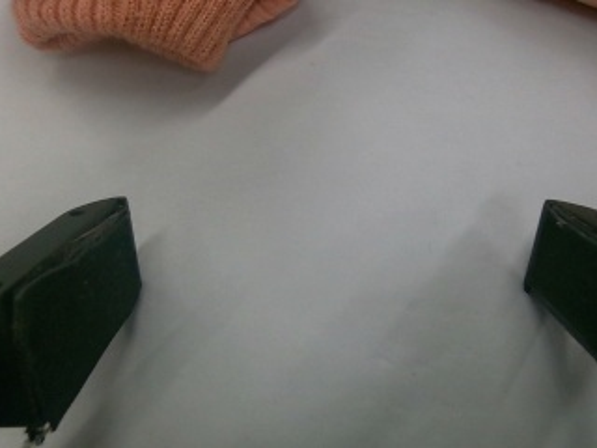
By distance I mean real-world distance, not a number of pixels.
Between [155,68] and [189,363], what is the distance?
0.295 feet

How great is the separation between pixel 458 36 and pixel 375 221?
0.077 metres

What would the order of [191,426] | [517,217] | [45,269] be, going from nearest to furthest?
[45,269] < [191,426] < [517,217]

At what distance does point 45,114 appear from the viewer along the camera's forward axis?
11.9 centimetres

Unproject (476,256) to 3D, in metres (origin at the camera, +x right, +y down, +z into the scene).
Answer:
(0.046, 0.008, 0.104)

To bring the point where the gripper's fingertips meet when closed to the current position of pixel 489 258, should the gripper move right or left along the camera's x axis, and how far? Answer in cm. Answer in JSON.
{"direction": "right", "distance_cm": 3.7}

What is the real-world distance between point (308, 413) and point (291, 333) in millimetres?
18

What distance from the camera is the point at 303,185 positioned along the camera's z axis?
0.111m

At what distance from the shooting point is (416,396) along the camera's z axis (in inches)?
3.53

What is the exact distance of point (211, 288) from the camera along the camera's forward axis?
99 mm

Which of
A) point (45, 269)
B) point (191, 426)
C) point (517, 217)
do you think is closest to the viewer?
point (45, 269)

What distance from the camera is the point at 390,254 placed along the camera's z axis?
0.339 ft

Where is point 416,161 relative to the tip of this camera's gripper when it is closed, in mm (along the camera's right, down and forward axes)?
(22, -20, 4)

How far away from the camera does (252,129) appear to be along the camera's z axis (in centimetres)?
11.8

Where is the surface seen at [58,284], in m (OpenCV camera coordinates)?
(-0.037, 0.009, 0.063)

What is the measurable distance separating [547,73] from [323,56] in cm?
7.3

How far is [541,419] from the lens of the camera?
3.47 inches

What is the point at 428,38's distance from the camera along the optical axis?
135 mm

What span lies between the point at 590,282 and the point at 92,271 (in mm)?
88

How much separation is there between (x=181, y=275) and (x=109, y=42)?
0.084 meters

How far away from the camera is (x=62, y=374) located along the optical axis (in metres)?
0.063

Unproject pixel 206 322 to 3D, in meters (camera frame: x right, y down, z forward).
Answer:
(-0.022, 0.023, 0.096)

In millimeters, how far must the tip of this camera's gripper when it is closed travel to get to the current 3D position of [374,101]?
43

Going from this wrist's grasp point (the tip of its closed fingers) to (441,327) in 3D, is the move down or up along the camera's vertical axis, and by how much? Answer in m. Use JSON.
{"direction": "down", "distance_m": 0.023}

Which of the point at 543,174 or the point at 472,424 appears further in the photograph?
the point at 543,174

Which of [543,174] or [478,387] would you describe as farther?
[543,174]

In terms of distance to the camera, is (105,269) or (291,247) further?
(291,247)
